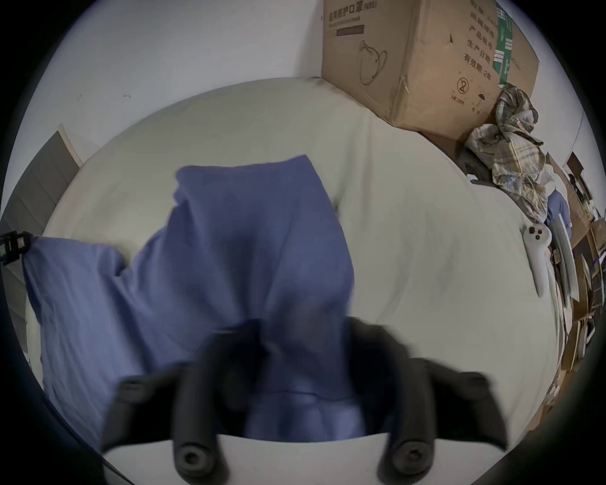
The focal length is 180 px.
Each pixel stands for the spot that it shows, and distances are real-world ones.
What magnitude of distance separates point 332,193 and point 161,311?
6.98 inches

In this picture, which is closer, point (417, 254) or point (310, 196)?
point (417, 254)

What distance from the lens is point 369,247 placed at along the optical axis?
133 mm

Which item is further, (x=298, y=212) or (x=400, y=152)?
(x=400, y=152)

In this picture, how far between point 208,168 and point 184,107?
0.52m

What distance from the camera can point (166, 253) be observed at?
0.12 metres

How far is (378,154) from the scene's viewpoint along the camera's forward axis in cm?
20.2

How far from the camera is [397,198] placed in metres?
0.16

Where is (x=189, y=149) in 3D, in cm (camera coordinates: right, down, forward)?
(-17.5, -14.4, 21.6)

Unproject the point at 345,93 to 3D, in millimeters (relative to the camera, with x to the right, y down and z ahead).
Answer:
(124, -440, 397)

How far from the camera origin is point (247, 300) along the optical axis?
115mm

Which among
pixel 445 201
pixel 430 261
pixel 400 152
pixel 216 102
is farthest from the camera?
pixel 216 102

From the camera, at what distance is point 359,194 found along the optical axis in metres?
0.16

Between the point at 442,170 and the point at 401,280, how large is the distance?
0.669 feet

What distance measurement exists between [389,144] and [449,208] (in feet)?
0.43

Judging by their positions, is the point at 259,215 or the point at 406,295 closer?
the point at 406,295

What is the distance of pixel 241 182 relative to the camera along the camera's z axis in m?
0.16

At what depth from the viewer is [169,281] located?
0.367ft

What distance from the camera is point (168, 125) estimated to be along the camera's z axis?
1.012ft

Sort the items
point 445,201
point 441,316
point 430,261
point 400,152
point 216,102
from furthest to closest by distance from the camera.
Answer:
point 216,102 > point 400,152 > point 445,201 > point 430,261 > point 441,316

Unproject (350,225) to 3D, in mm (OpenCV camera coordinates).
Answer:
(38, -15, 142)

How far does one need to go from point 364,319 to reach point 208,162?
0.24m

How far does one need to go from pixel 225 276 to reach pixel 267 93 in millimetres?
504
